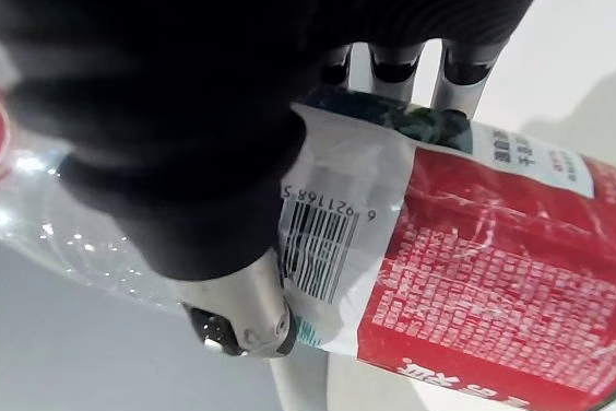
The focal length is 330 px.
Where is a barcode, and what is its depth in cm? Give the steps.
Pixel: (318, 234)
Opposite edges: (305, 292), (323, 209)
Apparent size = √((323 - 305)² + (292 - 209)²) = 85 px
Actual size ≈ 2.2 cm
Distance = focal length × actual size / apparent size = 330 × 2.2 / 85 = 8.5 cm
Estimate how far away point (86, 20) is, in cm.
3.8
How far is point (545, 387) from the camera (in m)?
0.08
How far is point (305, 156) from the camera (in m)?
0.08
